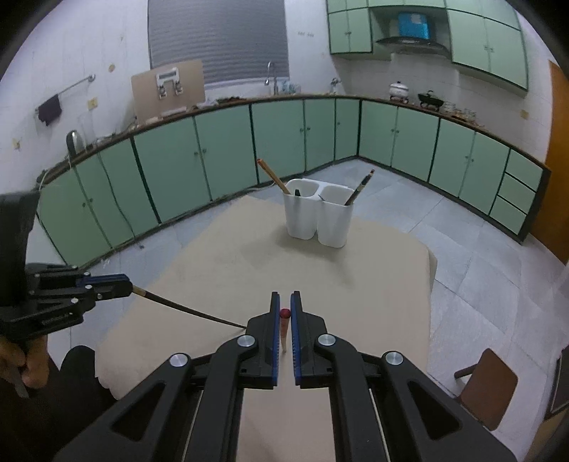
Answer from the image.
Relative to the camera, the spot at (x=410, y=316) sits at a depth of 340 mm.
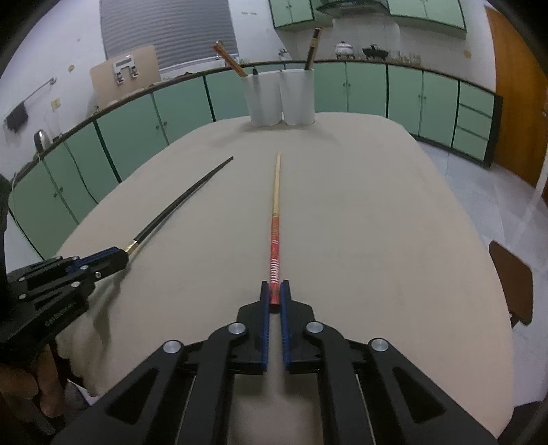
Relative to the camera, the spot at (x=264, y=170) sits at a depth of 260 mm.
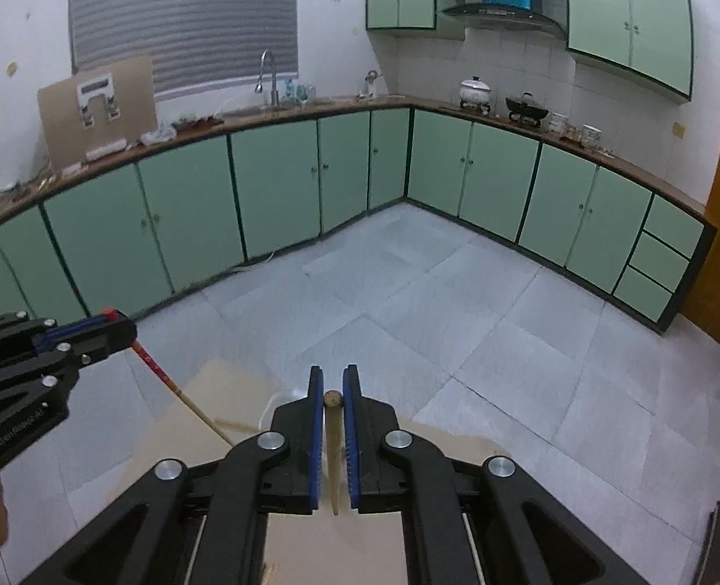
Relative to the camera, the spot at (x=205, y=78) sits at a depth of 1482 mm.
